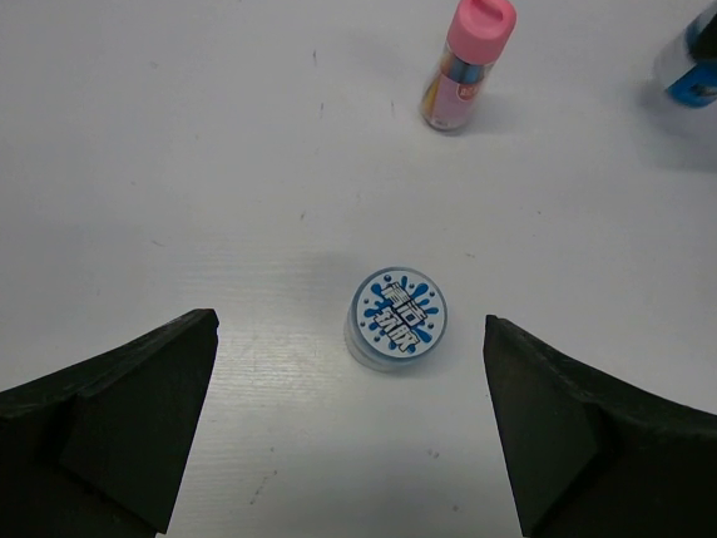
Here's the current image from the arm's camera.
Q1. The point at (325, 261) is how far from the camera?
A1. about 40 centimeters

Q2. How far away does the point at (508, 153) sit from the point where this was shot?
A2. about 44 centimeters

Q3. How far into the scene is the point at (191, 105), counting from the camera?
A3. about 43 centimeters

